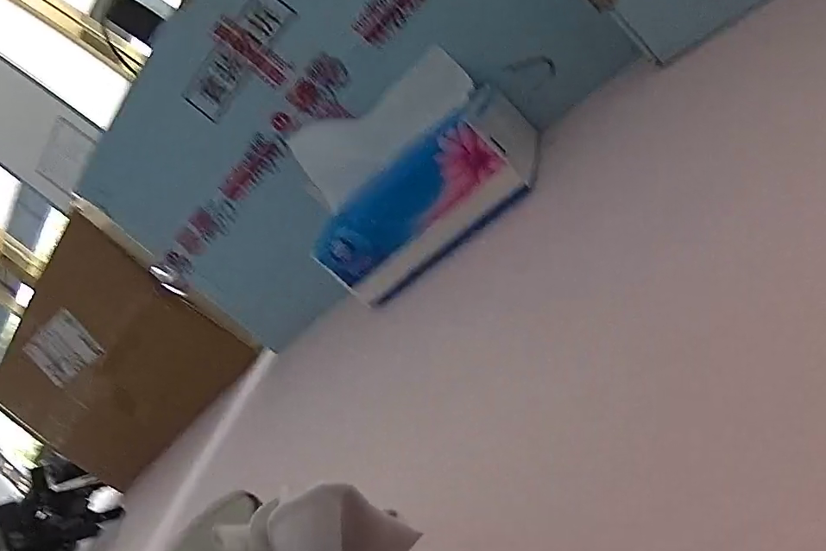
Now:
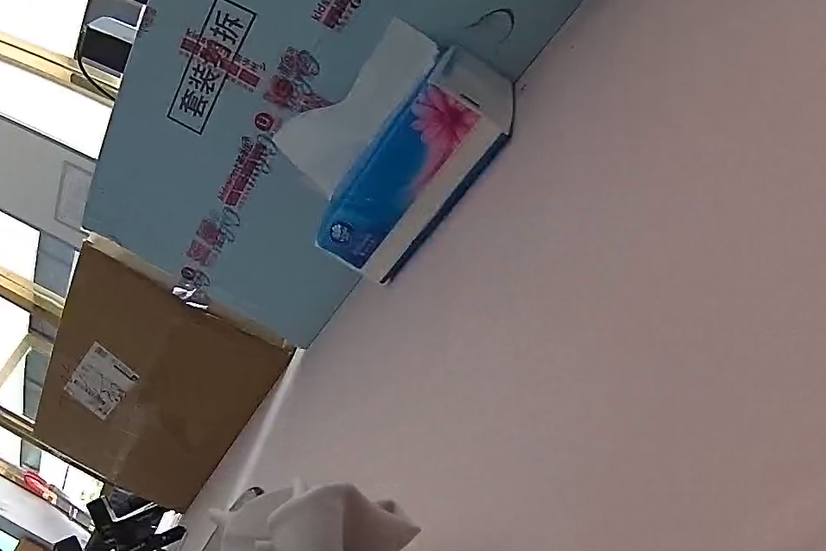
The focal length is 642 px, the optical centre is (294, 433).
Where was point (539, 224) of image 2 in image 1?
[551, 286]
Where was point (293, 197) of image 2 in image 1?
[296, 203]
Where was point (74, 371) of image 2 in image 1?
[37, 334]
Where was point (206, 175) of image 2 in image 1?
[211, 164]
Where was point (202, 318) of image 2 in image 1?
[176, 303]
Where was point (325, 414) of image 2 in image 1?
[293, 426]
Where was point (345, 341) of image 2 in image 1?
[322, 356]
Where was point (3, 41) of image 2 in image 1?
out of view
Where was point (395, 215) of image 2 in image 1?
[398, 242]
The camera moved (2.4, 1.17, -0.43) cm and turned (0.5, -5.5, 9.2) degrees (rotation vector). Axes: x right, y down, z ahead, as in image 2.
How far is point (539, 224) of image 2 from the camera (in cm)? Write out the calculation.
Same point in image 1: (551, 286)
Lens distortion: too large to triangulate
Depth ≈ 31.6 cm
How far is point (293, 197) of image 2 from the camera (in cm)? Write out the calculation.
Same point in image 1: (296, 203)
Lens distortion: too large to triangulate
Depth ≈ 64.7 cm
